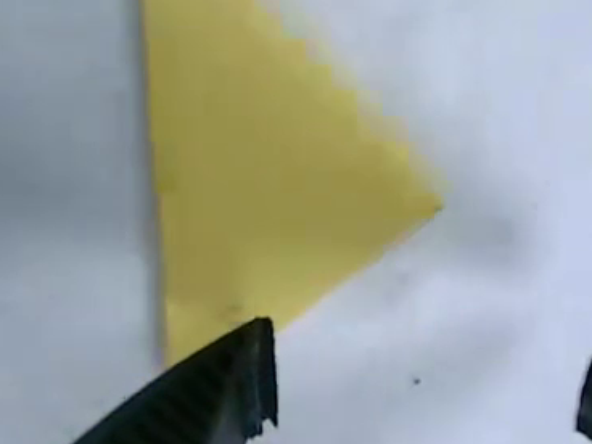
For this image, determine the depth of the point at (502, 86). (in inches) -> Approximately 4.7 in
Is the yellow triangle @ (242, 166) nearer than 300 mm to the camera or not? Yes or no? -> Yes
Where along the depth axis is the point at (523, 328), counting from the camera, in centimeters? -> Approximately 14.0 cm
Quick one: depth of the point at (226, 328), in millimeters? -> Approximately 147 mm
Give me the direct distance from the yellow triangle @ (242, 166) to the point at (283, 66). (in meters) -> Approximately 0.020 m
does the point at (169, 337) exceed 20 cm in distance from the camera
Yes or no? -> No
